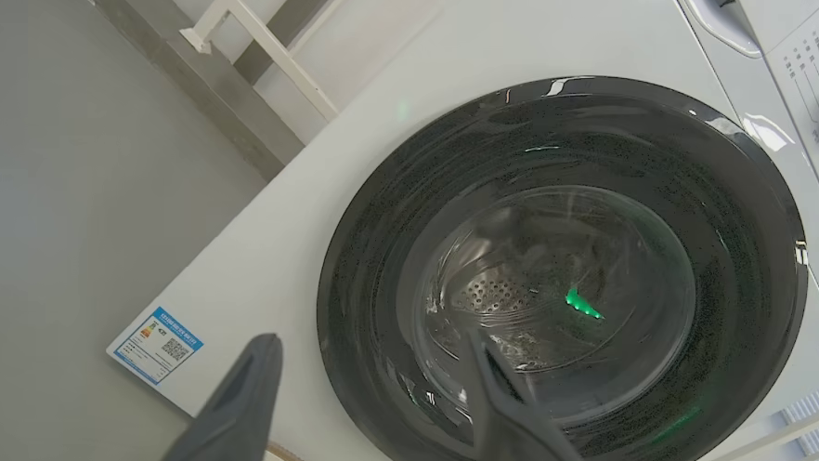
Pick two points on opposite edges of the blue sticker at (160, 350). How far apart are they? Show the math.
True span ≈ 6.2 cm
Edges: (138, 328), (176, 366)
Span in the image = √((176 - 138)² + (366 - 328)²) = 54 px
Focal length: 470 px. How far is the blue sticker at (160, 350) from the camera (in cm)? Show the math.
Depth = focal length × true span / span in the image = 470 × 6.2 / 54 = 54.0 cm
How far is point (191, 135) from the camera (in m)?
0.998
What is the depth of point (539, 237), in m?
0.462
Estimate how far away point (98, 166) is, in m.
0.762
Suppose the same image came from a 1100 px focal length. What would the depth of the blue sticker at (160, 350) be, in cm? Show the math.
Depth = focal length × true span / span in the image = 1100 × 6.2 / 54 = 126.3 cm
